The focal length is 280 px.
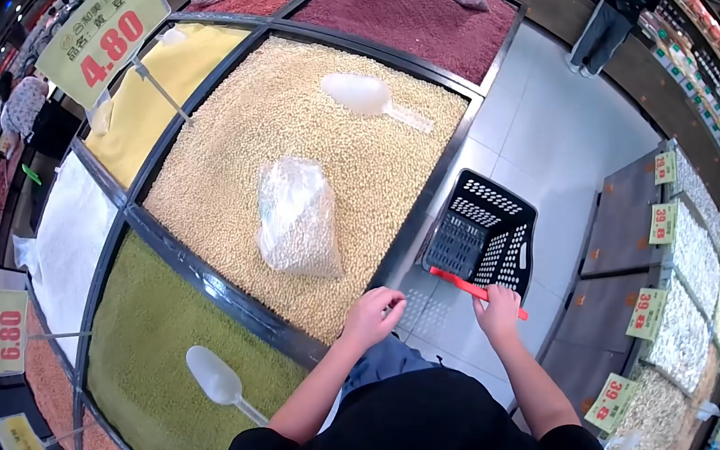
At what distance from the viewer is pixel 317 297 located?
0.614m

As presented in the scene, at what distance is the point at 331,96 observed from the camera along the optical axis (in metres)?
0.709

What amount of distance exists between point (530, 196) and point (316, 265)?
1.434 metres

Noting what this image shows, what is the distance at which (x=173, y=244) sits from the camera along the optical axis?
2.034 ft

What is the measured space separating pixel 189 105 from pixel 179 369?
76.3cm

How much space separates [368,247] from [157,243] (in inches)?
22.32

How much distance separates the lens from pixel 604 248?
3.584 feet

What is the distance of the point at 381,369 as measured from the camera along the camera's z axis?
584 mm

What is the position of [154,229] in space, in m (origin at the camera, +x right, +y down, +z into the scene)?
(-0.565, 0.001, 0.630)

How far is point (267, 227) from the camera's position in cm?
56.8

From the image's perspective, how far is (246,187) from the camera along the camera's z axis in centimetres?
66.0

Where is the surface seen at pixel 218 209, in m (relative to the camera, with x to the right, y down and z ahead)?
(-0.371, -0.045, 0.677)

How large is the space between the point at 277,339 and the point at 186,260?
309 millimetres

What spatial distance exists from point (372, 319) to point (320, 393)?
16.2cm

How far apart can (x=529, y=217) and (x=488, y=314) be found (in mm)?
618

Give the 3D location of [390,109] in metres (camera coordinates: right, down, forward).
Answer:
(0.076, -0.308, 0.705)

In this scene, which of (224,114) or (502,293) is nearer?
(502,293)

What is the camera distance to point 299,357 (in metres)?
0.571

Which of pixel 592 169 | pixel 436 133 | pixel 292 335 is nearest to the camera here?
pixel 292 335

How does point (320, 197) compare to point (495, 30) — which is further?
point (495, 30)

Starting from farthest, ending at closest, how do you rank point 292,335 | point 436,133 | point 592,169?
point 592,169
point 436,133
point 292,335

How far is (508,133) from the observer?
4.960 ft
